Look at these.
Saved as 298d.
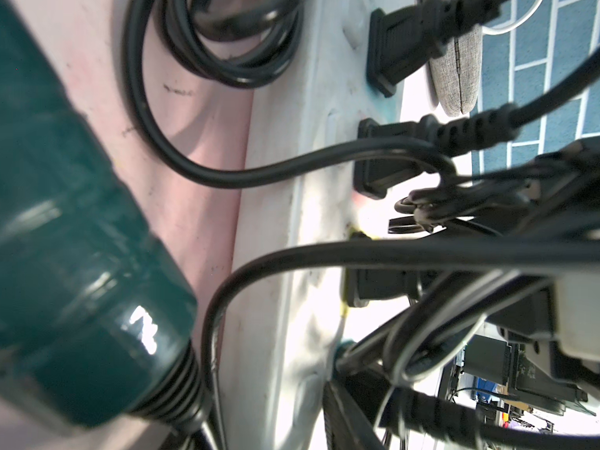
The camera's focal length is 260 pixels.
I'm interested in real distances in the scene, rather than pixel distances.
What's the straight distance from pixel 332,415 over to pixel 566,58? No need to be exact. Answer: 24 in.
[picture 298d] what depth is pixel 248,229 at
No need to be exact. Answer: 3 in.
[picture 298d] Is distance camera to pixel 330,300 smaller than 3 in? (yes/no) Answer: No.
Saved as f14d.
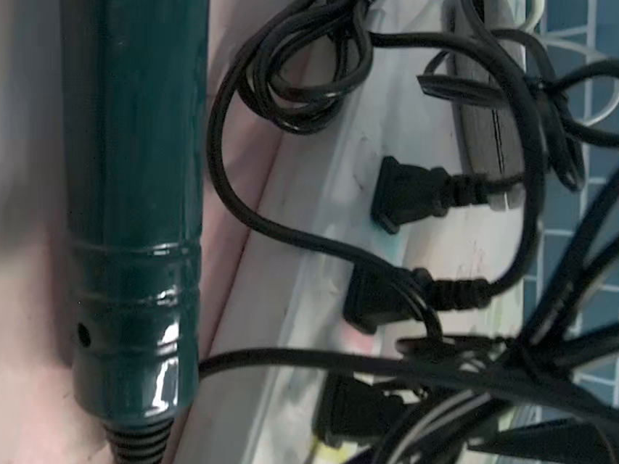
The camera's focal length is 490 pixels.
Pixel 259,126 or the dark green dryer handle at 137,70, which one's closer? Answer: The dark green dryer handle at 137,70.
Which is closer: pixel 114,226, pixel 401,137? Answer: Pixel 114,226.
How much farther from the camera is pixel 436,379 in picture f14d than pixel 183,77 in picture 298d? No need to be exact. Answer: 3 in.
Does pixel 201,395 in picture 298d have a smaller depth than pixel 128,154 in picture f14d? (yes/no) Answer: Yes.
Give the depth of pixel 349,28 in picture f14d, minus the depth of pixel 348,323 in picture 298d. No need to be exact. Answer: 3 in.
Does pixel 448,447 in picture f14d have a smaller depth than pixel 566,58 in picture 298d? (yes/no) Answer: Yes.
